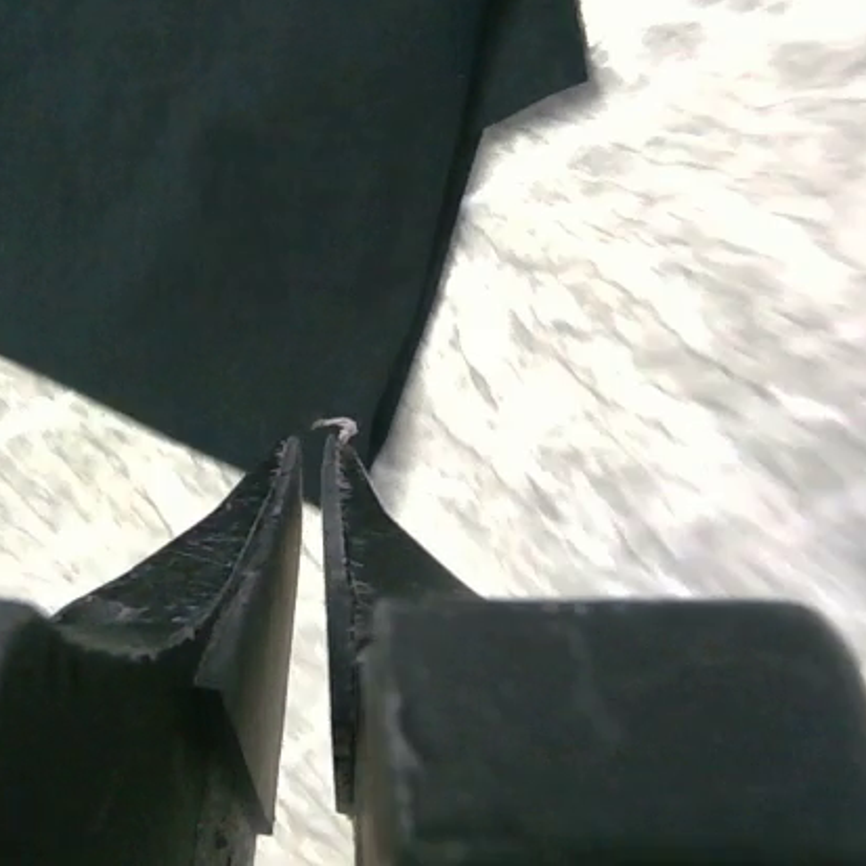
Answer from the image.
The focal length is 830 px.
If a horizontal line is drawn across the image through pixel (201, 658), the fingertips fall above it.
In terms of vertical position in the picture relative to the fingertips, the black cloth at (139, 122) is further up.
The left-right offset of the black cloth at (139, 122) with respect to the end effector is 2.4 in left.
